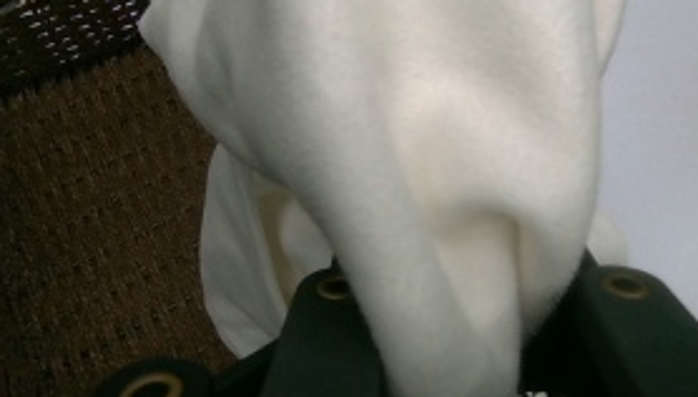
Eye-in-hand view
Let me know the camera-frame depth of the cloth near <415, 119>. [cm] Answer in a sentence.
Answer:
From the viewpoint of this photo, the cloth near <415, 119> is 6.6cm away.
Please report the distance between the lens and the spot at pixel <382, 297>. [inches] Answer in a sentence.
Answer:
Along the camera's viewing axis, the spot at pixel <382, 297> is 2.5in out.
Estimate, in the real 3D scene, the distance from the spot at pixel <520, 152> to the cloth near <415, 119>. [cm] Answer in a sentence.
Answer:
Measured in 3D, the distance from the spot at pixel <520, 152> to the cloth near <415, 119> is 1.3cm.
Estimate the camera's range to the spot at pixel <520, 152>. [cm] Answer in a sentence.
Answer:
Looking through the camera, the spot at pixel <520, 152> is about 6.4cm away.
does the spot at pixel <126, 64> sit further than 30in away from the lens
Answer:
no
